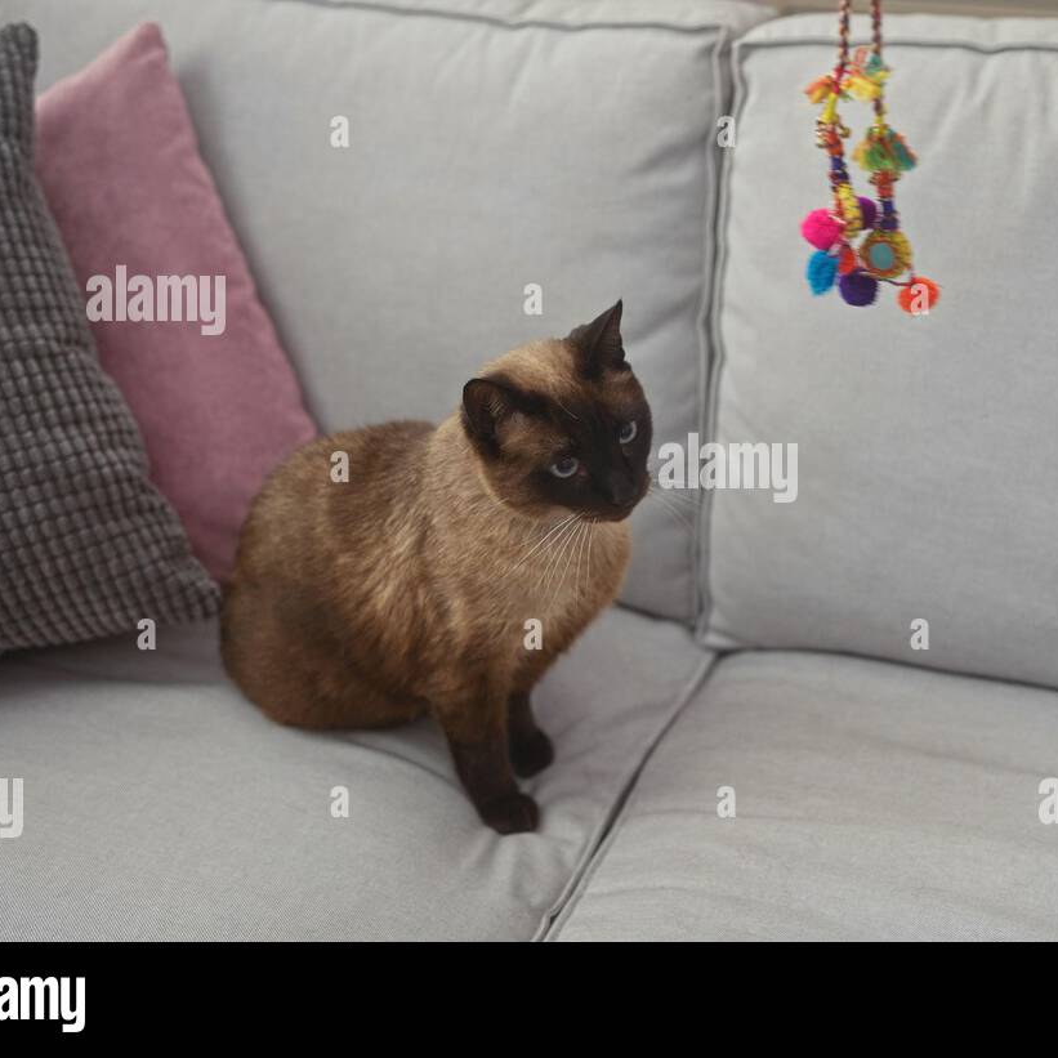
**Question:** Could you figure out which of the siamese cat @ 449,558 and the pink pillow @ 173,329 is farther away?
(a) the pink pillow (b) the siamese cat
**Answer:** a

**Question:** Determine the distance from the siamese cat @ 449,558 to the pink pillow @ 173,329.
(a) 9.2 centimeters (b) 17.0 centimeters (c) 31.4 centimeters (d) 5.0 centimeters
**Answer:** c

